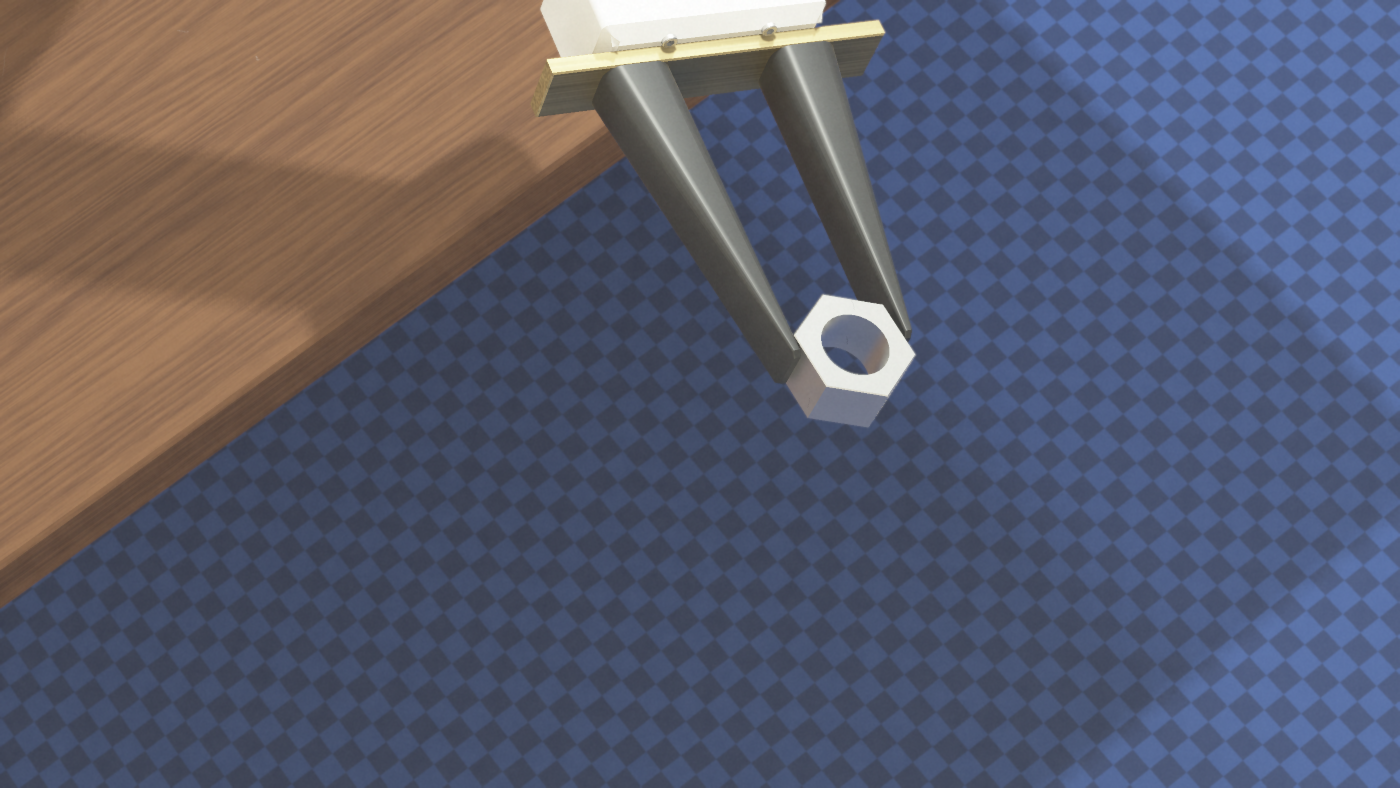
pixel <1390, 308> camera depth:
1.66 meters.
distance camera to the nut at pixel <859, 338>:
0.77 meters.
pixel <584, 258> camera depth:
1.73 meters.
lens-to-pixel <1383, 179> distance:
1.69 meters.
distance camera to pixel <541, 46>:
1.05 meters.
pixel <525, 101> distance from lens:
1.04 meters.
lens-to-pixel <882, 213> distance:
1.72 meters.
